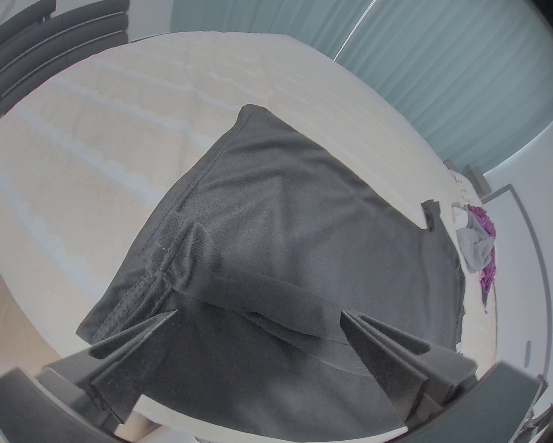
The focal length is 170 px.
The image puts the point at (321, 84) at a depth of 0.398 meters.
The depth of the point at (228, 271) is 0.112 meters.
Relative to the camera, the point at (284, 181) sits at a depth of 0.171 meters.
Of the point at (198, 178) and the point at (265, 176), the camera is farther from the point at (265, 176).
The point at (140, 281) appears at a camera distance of 0.084 meters.
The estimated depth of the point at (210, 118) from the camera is 0.176 meters.
